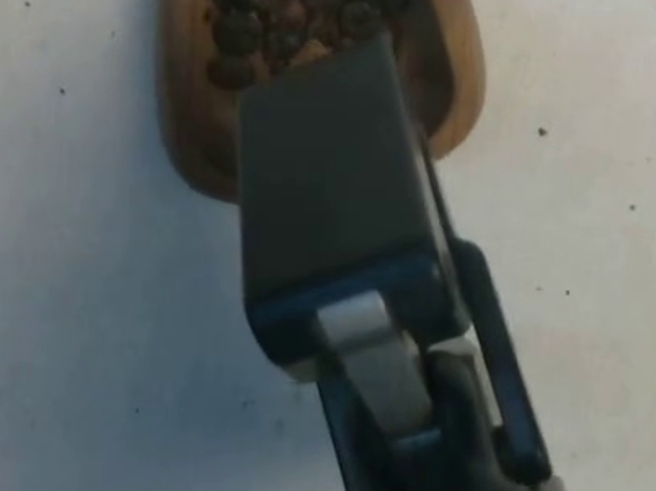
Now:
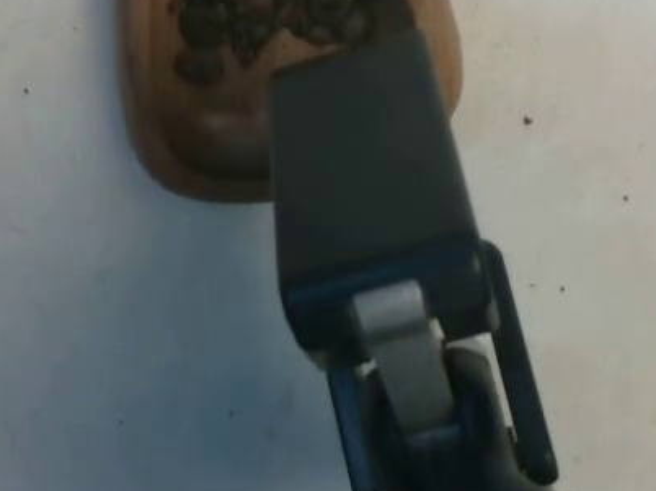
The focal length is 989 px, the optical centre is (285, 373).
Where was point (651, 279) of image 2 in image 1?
[653, 285]
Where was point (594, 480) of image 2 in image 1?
[590, 475]
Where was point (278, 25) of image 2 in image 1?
[309, 35]
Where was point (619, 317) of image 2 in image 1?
[621, 320]
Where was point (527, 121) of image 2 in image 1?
[542, 132]
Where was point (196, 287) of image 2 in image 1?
[217, 283]
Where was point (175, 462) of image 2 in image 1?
[188, 450]
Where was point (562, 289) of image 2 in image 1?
[567, 293]
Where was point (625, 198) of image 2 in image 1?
[632, 207]
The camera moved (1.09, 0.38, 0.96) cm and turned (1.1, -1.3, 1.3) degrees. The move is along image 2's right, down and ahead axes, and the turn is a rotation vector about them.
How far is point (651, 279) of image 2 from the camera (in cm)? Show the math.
In image 1: (653, 285)
Lens distortion: small
Without the rotation = (653, 285) rotated by (-1.1, 1.3, -1.3) degrees = (676, 295)
Parallax in x = 676 - 651 = 25 px
Pixels from centre = 676 - 285 = 391 px
Depth = (focal length × move right - pixels from centre × move ahead) / parallax = (989 × 1.09 - 391 × 0.96) / 25 = (1078.01 - 375.36) / 25 = 702.65 / 25 = 28.1 cm
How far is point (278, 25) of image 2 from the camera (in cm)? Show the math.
In image 1: (309, 35)
Lens distortion: small
Without the rotation = (309, 35) rotated by (-1.1, 1.3, -1.3) degrees = (324, 55)
Parallax in x = 324 - 278 = 46 px
Pixels from centre = 324 - 285 = 39 px
Depth = (focal length × move right - pixels from centre × move ahead) / parallax = (989 × 1.09 - 39 × 0.96) / 46 = (1078.01 - 37.44) / 46 = 1040.57 / 46 = 22.6 cm
